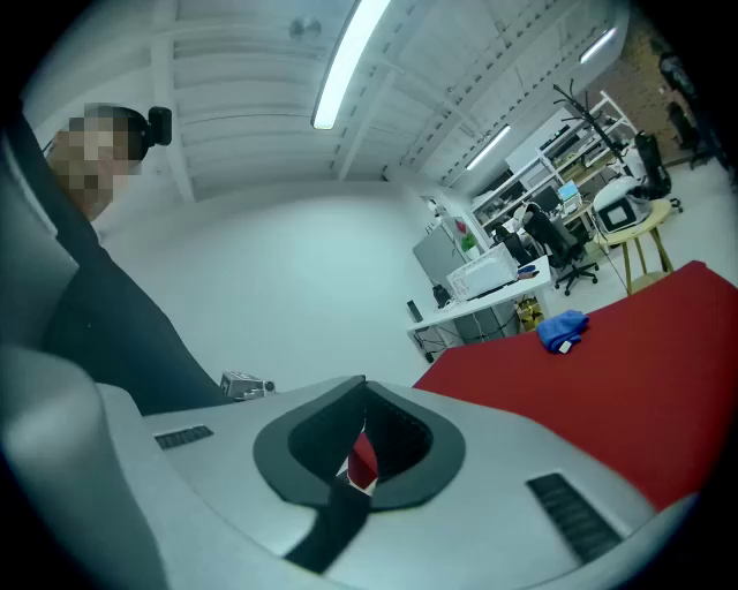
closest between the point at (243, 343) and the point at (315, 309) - the point at (243, 343)
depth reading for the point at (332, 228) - 1.76 metres
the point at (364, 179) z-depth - 2.51 metres
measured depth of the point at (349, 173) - 2.27 metres
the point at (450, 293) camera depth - 1.95 metres
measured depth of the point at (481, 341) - 1.73 metres
